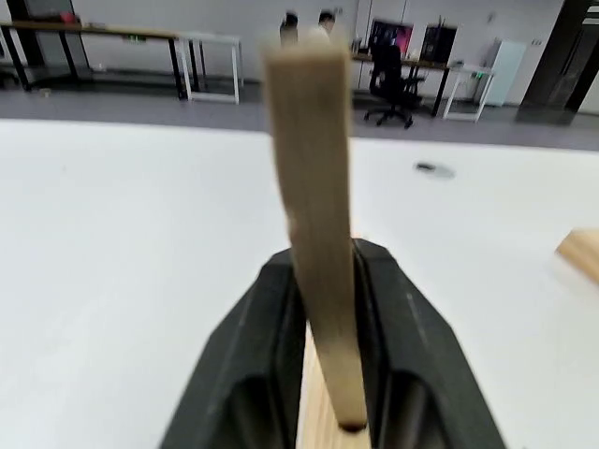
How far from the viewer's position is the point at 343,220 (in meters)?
0.060

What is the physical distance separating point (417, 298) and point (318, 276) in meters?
0.023

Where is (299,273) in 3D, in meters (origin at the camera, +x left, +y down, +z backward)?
(0.004, 0.008, -0.067)

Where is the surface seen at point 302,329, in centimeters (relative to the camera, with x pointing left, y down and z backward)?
(0.4, 2.5, -7.6)

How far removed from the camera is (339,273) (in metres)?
0.066

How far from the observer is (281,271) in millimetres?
73

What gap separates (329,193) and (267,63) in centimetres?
2.5

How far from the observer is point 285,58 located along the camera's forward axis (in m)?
0.044

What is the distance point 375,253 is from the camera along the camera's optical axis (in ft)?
0.254

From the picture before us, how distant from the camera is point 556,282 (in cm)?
23.8

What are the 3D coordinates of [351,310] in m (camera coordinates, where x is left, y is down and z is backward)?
(-0.009, 0.018, -0.072)

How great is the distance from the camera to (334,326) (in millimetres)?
76

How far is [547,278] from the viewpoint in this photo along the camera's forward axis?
0.791ft

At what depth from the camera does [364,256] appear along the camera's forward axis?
0.076m
